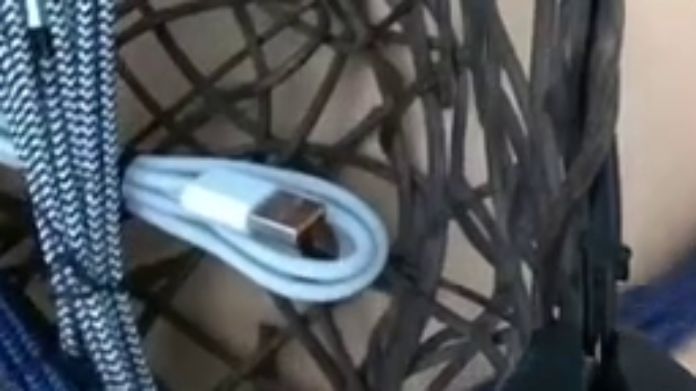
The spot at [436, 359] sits 19.5 centimeters from the camera.
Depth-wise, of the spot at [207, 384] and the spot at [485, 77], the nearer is the spot at [485, 77].
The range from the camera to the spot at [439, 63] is 19.6 centimeters.
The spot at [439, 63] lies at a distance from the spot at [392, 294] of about 5.2 centimeters.
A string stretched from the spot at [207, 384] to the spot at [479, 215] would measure 7.9 centimeters.
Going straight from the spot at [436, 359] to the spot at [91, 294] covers 7.2 centimeters.
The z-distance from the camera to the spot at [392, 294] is 19.8 centimeters.
